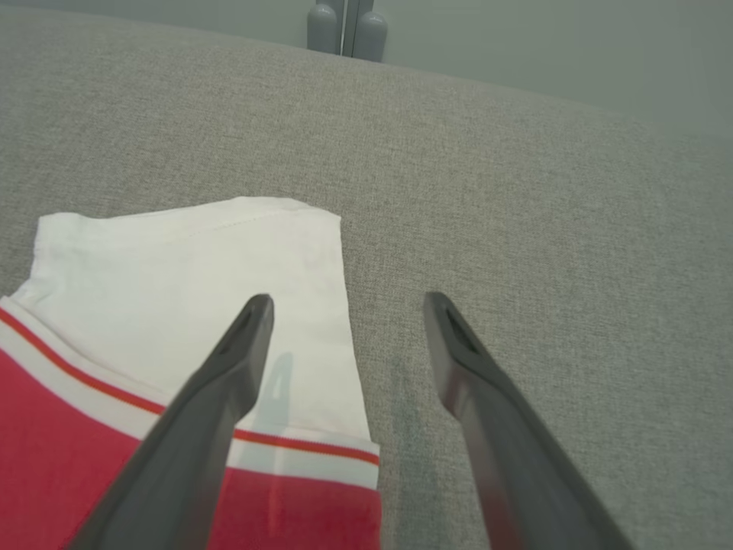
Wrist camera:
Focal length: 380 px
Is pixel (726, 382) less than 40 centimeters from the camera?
yes
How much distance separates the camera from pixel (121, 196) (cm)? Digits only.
17.4
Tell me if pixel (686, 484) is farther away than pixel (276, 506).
yes
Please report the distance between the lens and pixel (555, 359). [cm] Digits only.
18.1
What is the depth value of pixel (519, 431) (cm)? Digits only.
7.0
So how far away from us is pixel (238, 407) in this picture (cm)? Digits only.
7.9
